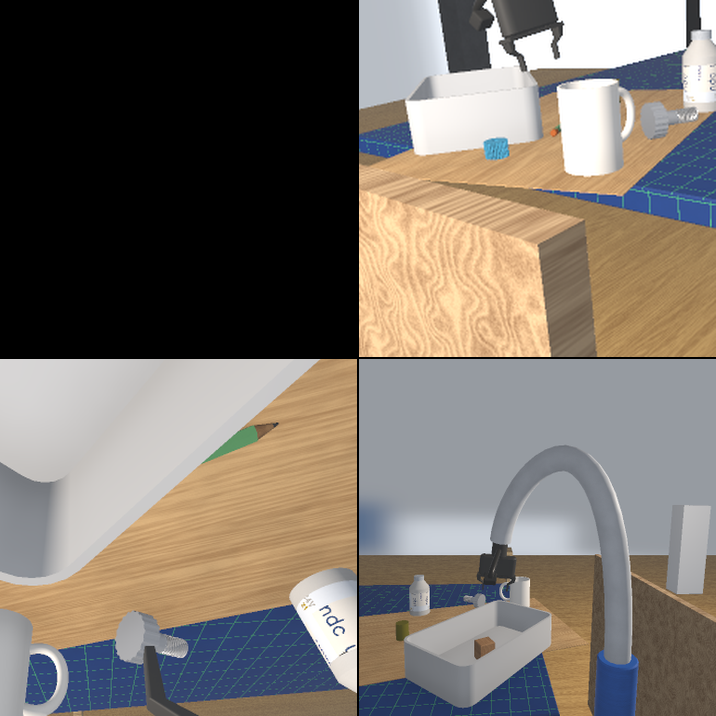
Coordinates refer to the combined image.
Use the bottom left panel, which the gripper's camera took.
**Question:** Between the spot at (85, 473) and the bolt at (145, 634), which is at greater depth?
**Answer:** bolt at (145, 634)

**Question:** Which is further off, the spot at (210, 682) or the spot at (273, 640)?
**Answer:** spot at (210, 682)

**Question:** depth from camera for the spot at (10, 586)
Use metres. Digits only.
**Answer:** 0.225

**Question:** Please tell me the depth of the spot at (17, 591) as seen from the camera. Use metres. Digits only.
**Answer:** 0.232

